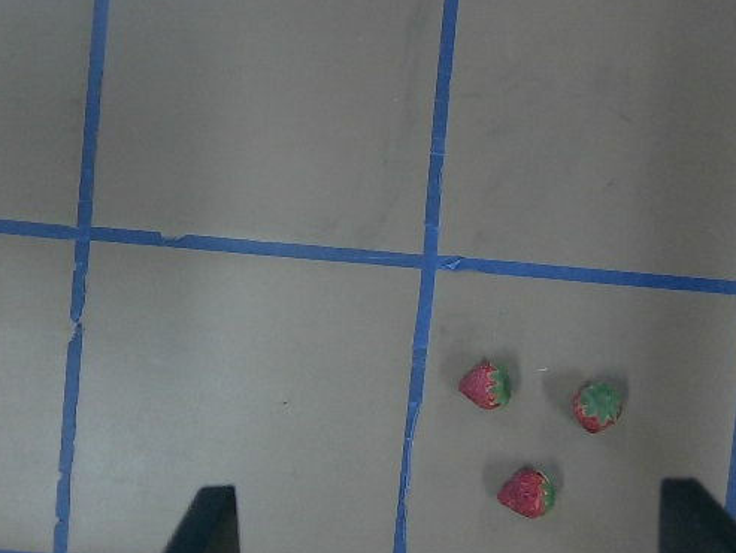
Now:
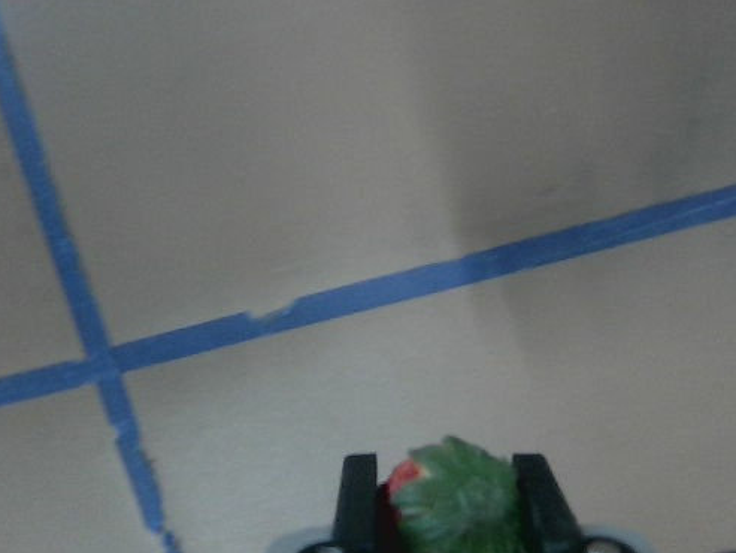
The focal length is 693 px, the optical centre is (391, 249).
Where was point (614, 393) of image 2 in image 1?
[311, 326]
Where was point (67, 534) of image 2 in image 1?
[32, 308]
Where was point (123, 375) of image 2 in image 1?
[90, 241]
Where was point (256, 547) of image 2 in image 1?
[121, 344]
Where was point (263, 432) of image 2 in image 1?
[146, 290]
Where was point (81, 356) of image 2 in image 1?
[74, 225]
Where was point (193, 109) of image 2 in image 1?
[170, 135]
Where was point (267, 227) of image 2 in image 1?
[184, 198]
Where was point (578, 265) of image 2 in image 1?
[314, 263]
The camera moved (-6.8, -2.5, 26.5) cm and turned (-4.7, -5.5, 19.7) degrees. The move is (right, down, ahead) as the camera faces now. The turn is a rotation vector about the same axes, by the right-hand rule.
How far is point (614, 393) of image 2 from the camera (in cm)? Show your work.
Same point in image 1: (311, 326)
Lens distortion: small
Corrected for the turn = (311, 326) rotated by (4.7, 5.5, -19.7) degrees = (398, 281)
Shift in x = 398 - 614 = -216 px
Pixels from centre = 398 - 391 = 7 px
Depth = (focal length × move right - pixels from centre × move ahead) / shift = (693 × (-6.8) - 7 × 26.5) / (-216) = (-4712.4 - 185.5) / (-216) = -4897.9 / (-216) = 22.7 cm
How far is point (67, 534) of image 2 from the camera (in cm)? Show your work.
Same point in image 1: (32, 308)
Lens distortion: small
Corrected for the turn = (32, 308) rotated by (4.7, 5.5, -19.7) degrees = (143, 351)
Shift in y = 351 - 534 = -183 px
Pixels from centre = 351 - 249 = 102 px
Depth = (focal length × move down - pixels from centre × move ahead) / shift = (693 × (-2.5) - 102 × 26.5) / (-183) = (-1732.5 - 2703) / (-183) = -4435.5 / (-183) = 24.2 cm
